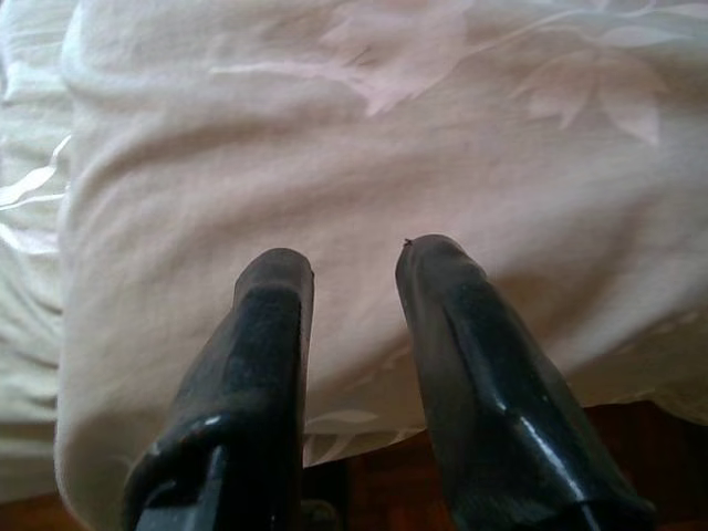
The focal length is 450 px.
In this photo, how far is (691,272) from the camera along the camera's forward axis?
0.491ft

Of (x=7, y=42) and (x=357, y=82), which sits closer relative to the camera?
(x=357, y=82)

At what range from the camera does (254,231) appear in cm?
16.4

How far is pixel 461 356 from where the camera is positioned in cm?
6.1

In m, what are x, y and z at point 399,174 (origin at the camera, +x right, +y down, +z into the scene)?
(0.017, -0.031, 0.162)

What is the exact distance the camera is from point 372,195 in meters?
0.163

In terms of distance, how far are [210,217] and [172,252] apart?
0.064 ft

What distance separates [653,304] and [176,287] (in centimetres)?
17.1

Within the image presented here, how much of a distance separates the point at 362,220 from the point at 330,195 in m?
0.015

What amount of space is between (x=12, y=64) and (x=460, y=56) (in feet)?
1.020

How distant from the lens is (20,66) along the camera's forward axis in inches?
11.84

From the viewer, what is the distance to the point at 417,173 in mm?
162

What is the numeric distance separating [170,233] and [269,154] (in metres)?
0.048

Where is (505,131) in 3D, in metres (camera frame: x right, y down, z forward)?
(0.056, -0.047, 0.161)

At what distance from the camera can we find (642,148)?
15.3cm

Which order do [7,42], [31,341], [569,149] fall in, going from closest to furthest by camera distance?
[569,149] < [31,341] < [7,42]

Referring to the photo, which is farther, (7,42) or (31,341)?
(7,42)

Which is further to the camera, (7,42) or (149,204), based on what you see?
(7,42)

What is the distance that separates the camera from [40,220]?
26.4cm

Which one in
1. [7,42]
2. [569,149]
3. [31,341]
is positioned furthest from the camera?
[7,42]

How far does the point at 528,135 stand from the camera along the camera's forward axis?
0.523 feet

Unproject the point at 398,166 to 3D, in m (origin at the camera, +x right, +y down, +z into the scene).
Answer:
(0.017, -0.034, 0.162)

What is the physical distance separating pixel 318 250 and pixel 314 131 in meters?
0.047
